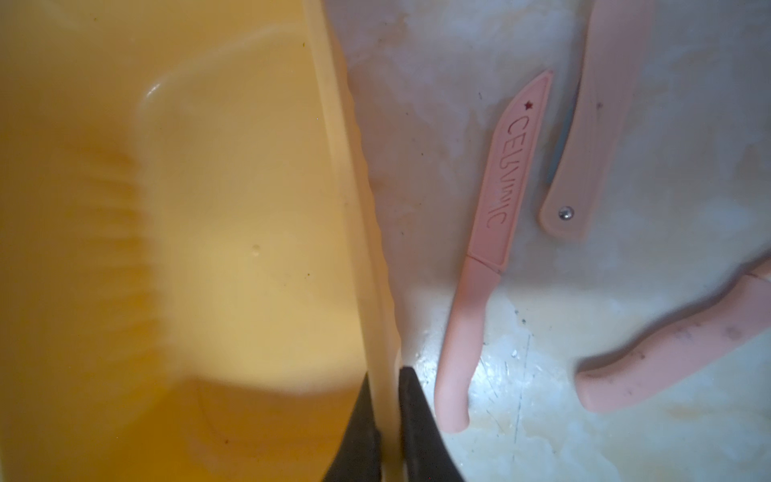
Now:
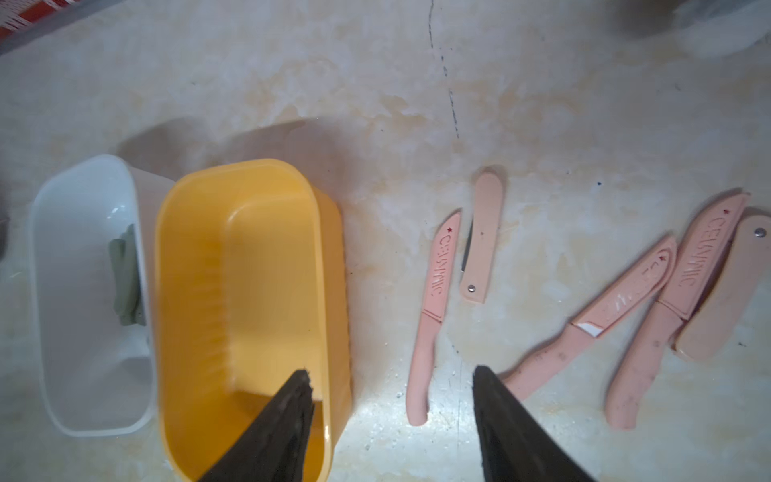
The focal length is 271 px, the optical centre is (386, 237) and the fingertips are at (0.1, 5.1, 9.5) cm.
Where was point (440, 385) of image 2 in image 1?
[491, 371]
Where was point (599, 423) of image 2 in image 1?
[764, 439]
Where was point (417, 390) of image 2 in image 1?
[455, 382]
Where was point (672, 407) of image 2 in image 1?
out of view
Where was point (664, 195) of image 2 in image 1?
out of view
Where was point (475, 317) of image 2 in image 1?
[561, 264]
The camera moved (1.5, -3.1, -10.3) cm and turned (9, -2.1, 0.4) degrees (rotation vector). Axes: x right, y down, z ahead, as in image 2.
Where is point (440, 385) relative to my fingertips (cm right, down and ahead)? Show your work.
Match in image 1: (491, 371)
Lens distortion: small
With the camera's turn undone = (491, 371) rotated by (-9, 2.1, -0.4) degrees = (515, 431)
Disparity in x = 515 - 440 = 75 px
Pixels from centre = 515 - 386 = 129 px
Depth = (focal length * move right - pixels from centre * move ahead) / disparity = (271 * 1.5 - 129 * (-10.3)) / 75 = (406.5 - (-1328.7)) / 75 = 1735.2 / 75 = 23.1 cm
Right of the camera: about 4.7 cm
Down from the camera: about 11.7 cm
Offset = (right, down, depth) - fingertips = (4.7, 11.7, 23.1) - (0.1, 5.1, 9.5) = (4.6, 6.6, 13.6) cm
If I closed now, would that point be between the fingertips? no
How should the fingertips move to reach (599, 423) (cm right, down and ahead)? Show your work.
Match in image 1: (764, 439)
Lens distortion: small, but non-square pixels can throw off triangulation
Estimated depth: about 20.1 cm
Right of the camera: about 15.9 cm
Down from the camera: about 12.9 cm
Offset = (right, down, depth) - fingertips = (15.9, 12.9, 20.1) - (0.1, 5.1, 9.5) = (15.8, 7.8, 10.6) cm
If I closed now, would that point be between the fingertips? no
